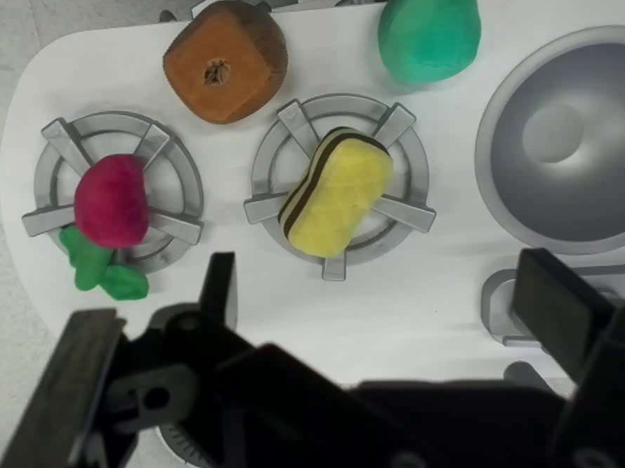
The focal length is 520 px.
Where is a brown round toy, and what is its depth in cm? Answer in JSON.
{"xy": [227, 60], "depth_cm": 32.9}
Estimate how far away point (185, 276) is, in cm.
43.8
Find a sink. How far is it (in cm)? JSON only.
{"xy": [602, 201], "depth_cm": 39.4}
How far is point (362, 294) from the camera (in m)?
0.433
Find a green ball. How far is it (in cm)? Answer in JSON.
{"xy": [430, 30], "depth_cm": 32.1}
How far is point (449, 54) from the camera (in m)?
0.325
